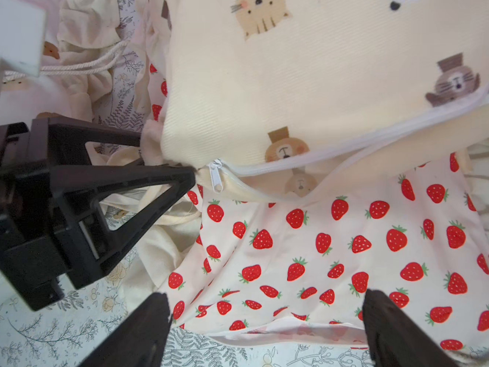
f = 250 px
<question>After going 30 mm forward, am I still short of the zipper at <413, 123>? Yes or no?</question>
<answer>Yes</answer>
<question>Calculate the gripper-frame translation, excluding approach, that aligns the gripper with the zipper at <413, 123>. (in millimetres)</question>
<answer>79 mm right and 49 mm up</answer>
